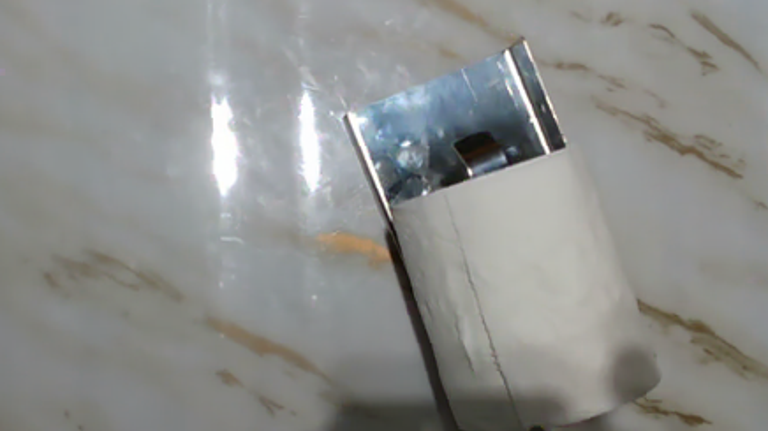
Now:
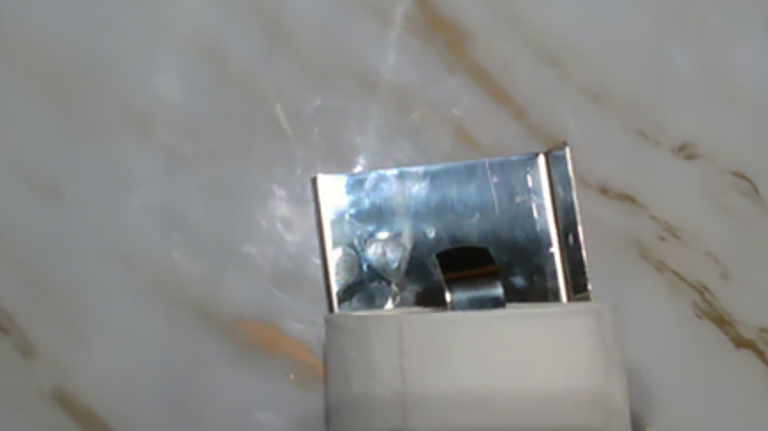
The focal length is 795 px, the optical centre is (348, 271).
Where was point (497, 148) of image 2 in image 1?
[473, 55]
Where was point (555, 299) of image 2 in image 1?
[542, 154]
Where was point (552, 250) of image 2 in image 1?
[531, 120]
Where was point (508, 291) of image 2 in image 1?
[508, 157]
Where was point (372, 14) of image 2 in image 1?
out of view
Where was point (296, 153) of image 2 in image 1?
[326, 101]
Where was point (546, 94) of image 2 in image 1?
[499, 4]
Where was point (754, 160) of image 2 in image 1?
[665, 12]
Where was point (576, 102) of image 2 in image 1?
[523, 4]
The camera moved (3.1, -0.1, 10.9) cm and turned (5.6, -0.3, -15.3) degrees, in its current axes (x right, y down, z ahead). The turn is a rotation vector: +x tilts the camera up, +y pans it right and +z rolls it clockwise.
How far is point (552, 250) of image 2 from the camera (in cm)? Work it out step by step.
Same point in image 1: (531, 120)
Lens distortion: small
Without the rotation = (531, 120) rotated by (-5.6, 0.3, 15.3) degrees = (556, 252)
Shift in x = 556 - 552 = 4 px, too small to triangulate
Depth by eye: about 32.1 cm
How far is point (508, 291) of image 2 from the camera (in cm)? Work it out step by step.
Same point in image 1: (508, 157)
Lens distortion: small
Without the rotation = (508, 157) rotated by (-5.6, 0.3, 15.3) degrees = (525, 281)
Shift in x = 525 - 508 = 17 px
Pixels from centre = 525 - 348 = 177 px
Depth = (focal length * move right - pixels from centre * move ahead) / shift = (795 * 3.1 - 177 * 10.9) / 17 = (2464.5 - 1929.3) / 17 = 535.2 / 17 = 31.5 cm
